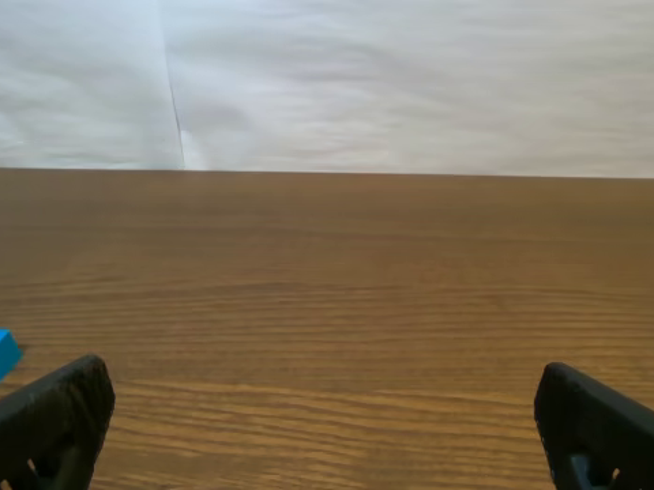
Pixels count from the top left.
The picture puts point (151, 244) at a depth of 47.7 cm.
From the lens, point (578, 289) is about 41.2 cm away.
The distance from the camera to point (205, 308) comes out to 38.8 cm.
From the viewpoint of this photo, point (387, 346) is 35.0 cm away.
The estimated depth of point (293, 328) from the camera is 36.7 cm.
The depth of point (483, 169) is 62.2 cm.
